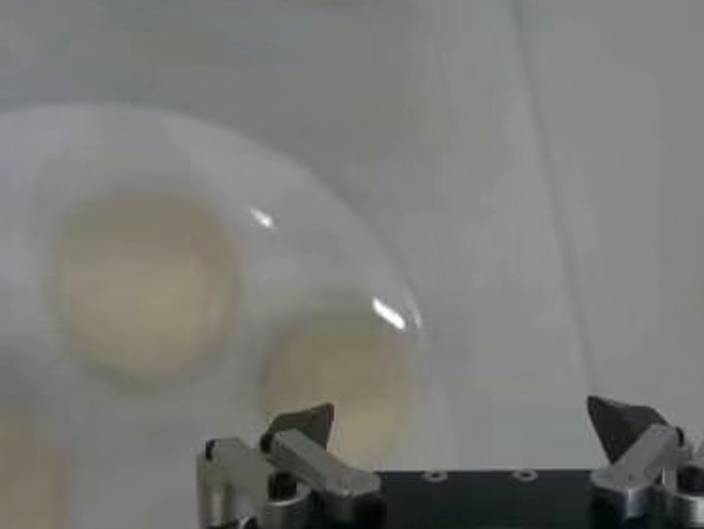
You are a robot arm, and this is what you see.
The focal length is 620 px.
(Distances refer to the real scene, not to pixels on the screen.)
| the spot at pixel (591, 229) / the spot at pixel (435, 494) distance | 42.5 cm. |
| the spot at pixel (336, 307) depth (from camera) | 36.3 cm. |
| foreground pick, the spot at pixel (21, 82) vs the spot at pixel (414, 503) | The spot at pixel (414, 503). |
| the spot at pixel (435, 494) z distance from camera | 15.4 cm. |
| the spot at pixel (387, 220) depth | 41.7 cm. |
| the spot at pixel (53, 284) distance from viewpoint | 27.8 cm. |
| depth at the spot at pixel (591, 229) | 52.4 cm. |
